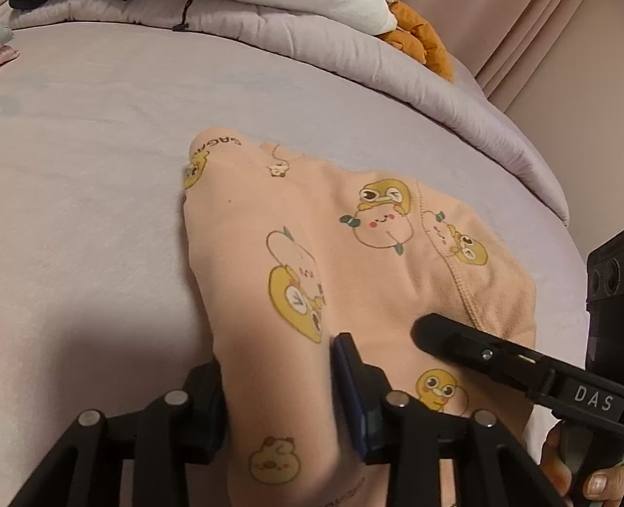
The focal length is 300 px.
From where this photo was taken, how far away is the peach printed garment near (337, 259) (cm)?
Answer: Approx. 13.8cm.
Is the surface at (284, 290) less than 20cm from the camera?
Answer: Yes.
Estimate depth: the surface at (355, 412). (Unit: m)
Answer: Approx. 0.070m.
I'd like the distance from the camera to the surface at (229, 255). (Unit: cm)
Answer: Approx. 9.7cm.
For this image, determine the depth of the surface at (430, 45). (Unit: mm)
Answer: Approx. 530mm.
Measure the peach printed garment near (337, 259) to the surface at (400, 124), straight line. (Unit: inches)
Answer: Approx. 12.4in.
